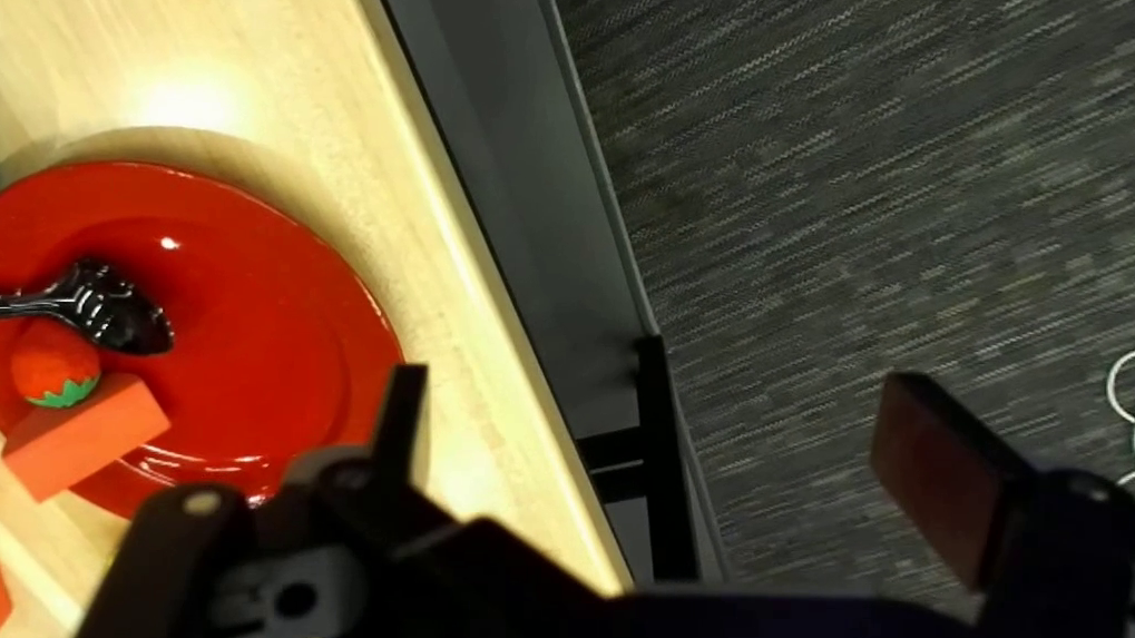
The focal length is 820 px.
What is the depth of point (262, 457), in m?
0.497
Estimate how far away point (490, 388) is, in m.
0.459
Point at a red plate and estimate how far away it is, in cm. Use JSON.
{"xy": [270, 378], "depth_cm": 46.1}
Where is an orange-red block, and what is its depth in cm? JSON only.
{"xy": [67, 442], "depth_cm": 44.2}
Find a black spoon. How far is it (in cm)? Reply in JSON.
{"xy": [91, 297], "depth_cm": 42.5}
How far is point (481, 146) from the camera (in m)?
1.332
